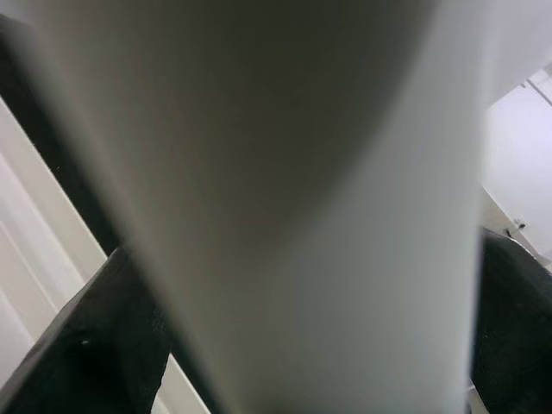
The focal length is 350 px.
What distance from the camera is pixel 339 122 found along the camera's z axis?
6.3 cm

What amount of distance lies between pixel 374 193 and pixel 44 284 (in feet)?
0.913

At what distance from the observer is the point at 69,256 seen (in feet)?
0.898

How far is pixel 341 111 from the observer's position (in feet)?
0.204

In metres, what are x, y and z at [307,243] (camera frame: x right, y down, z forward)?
(0.005, 0.007, 0.061)

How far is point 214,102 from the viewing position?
0.204 ft

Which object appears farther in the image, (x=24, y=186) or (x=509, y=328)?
(x=24, y=186)

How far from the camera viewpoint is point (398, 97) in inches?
2.60

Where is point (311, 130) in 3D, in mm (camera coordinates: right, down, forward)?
(6, -13, 61)

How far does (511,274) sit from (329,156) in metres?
0.039

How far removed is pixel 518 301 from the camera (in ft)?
0.196

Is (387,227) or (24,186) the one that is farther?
(24,186)

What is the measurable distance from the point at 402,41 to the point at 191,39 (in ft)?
0.134

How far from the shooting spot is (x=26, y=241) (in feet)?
0.868

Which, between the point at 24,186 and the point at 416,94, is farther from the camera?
the point at 24,186

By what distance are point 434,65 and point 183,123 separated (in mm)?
64

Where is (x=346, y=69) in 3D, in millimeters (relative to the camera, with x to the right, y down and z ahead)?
(12, -24, 61)

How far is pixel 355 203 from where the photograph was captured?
0.063 meters

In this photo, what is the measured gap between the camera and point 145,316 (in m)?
0.064

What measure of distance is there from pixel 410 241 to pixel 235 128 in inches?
1.51

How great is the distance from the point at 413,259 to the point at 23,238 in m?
0.297
